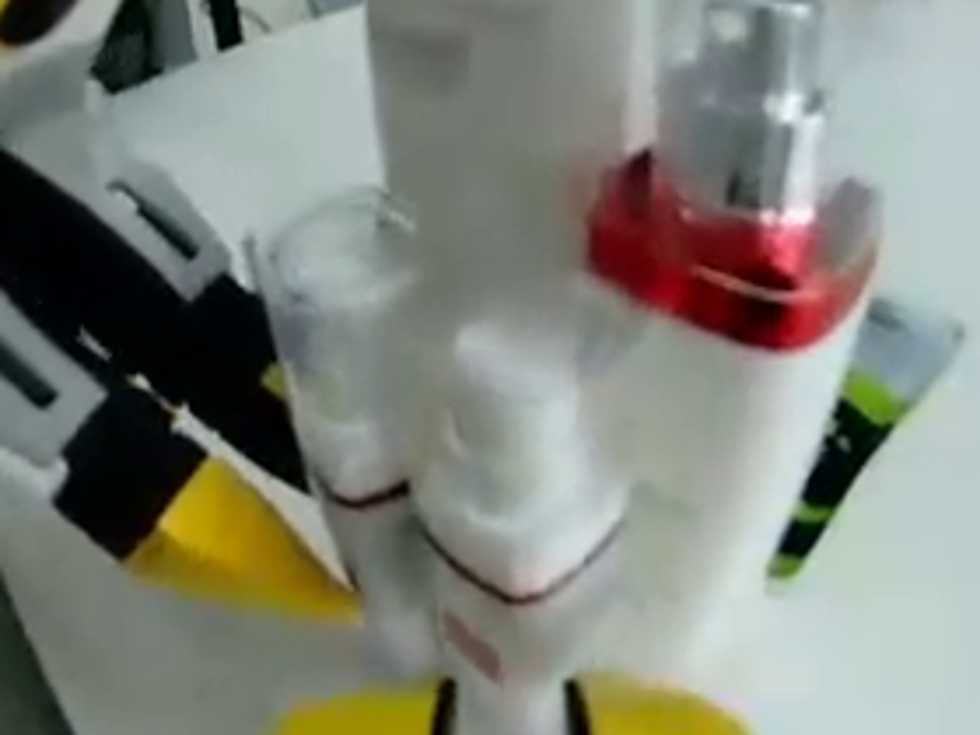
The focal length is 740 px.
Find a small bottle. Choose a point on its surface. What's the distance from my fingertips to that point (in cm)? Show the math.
Where the fingertips would meet: pixel (575, 651), depth ≈ 12.8 cm
Small bottle: pixel (516, 498), depth ≈ 9.8 cm
Ahead = object depth - fingertip depth = 9.8 - 12.8 = -3.0 cm
Right of the fingertips ≈ -1.1 cm
Down from the fingertips ≈ -3.6 cm
Straight-line distance = √(ahead² + right² + down²) = √((-3.0)² + (-1.1)² + (-3.6)²) = 4.8 cm
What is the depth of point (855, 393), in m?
0.24
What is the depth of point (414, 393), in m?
0.10
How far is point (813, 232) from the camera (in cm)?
8.6
